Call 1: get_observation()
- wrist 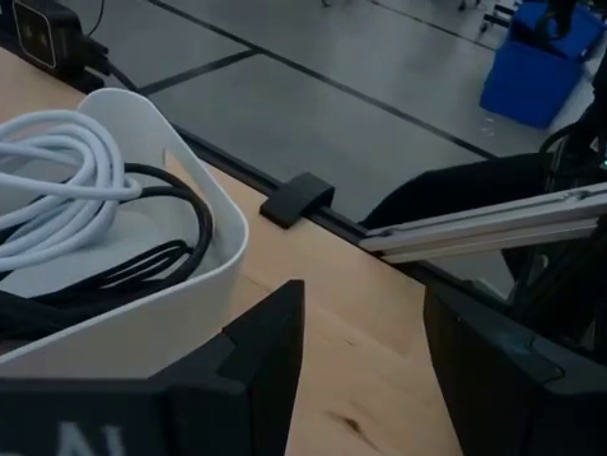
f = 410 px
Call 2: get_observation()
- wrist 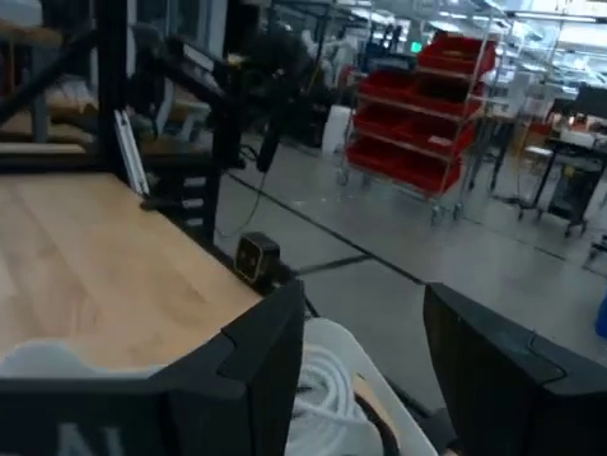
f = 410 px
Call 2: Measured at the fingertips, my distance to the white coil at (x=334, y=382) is 0.11 metres.
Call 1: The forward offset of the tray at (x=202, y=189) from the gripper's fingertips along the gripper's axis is 0.09 metres.
